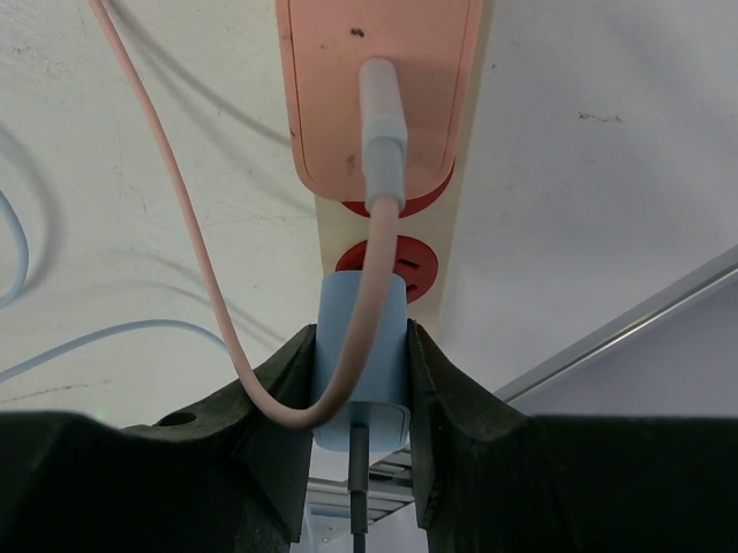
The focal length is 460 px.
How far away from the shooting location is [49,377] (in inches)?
9.25

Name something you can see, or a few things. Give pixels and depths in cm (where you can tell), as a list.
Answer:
- red socket (400, 269)
- blue plug (390, 346): 11.9 cm

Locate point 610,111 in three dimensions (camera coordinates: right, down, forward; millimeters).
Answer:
(81, -57, 156)

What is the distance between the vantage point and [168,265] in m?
0.186

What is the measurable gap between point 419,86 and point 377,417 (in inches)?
3.16

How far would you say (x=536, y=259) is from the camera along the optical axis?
210mm

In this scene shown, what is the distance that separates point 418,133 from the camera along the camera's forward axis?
73mm

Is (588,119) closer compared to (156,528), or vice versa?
(156,528)

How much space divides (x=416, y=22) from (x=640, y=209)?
170 millimetres

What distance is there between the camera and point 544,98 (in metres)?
0.150

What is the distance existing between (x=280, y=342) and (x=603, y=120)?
0.176 m

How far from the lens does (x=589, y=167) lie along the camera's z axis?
0.569ft

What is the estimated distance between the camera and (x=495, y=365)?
0.923 feet

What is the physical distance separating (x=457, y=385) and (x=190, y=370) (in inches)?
7.72

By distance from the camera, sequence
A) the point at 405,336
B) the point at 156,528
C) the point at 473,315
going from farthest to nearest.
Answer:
the point at 473,315 > the point at 405,336 > the point at 156,528

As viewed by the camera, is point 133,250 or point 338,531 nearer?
point 133,250

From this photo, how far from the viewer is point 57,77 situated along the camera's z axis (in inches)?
5.02

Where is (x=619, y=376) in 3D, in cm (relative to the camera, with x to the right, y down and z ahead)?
(17.1, 7.3, 31.9)
